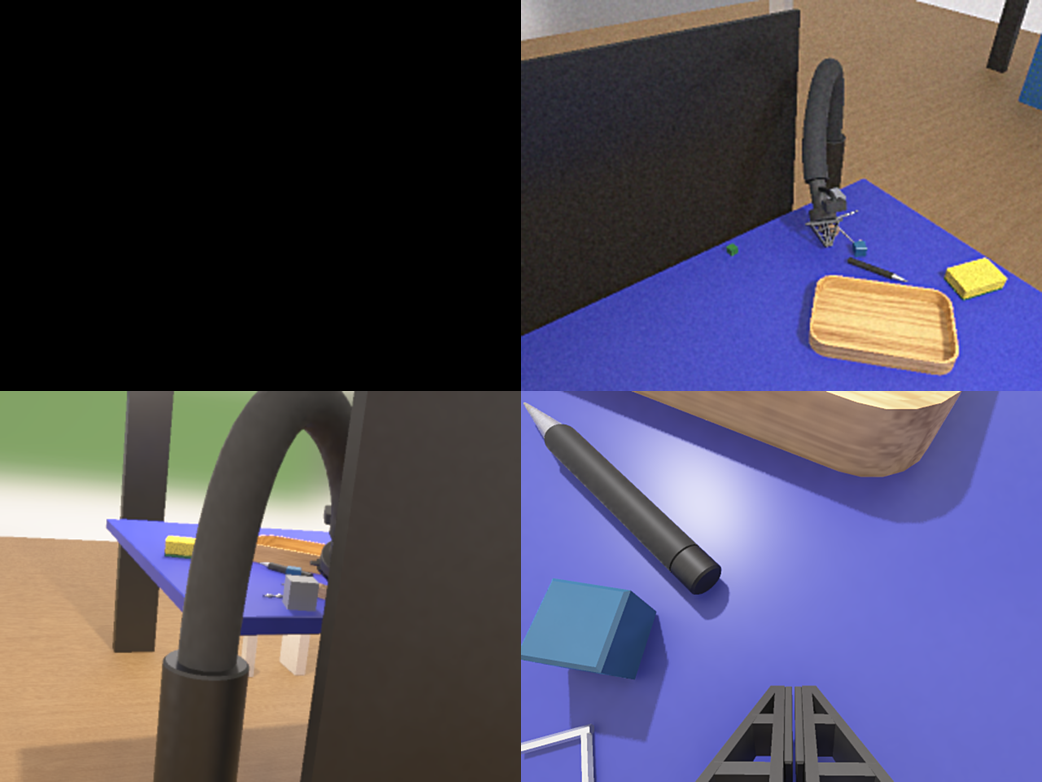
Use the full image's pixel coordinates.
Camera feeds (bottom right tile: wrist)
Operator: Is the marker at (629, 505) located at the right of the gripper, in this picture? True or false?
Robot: False
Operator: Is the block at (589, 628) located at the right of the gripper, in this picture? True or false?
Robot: False
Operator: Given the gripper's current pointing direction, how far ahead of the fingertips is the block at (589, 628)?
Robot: Looks like 7 mm.
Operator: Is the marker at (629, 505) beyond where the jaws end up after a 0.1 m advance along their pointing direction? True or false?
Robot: False
